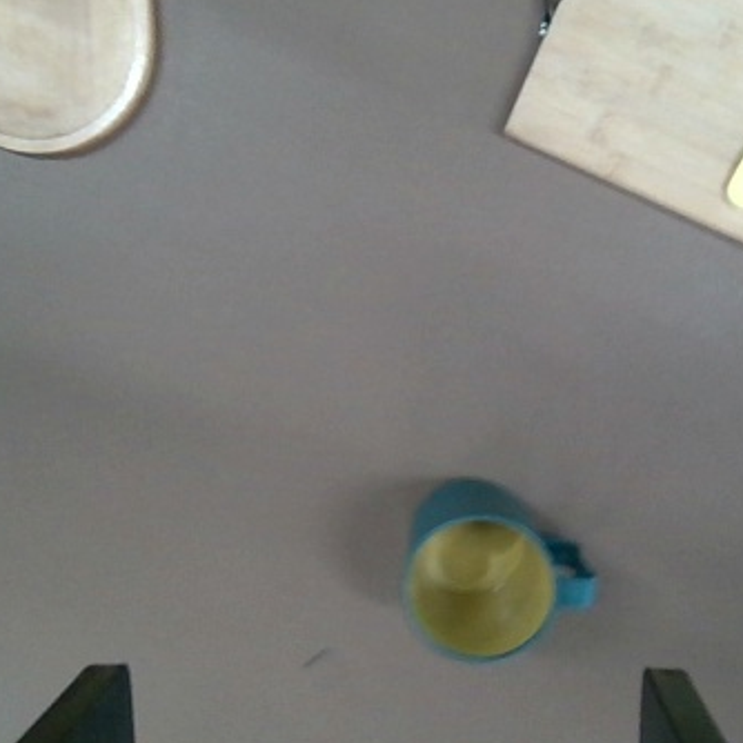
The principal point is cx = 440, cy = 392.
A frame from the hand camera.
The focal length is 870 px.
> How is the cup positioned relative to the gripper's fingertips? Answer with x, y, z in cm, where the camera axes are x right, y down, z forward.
4.1, 5.4, 36.4
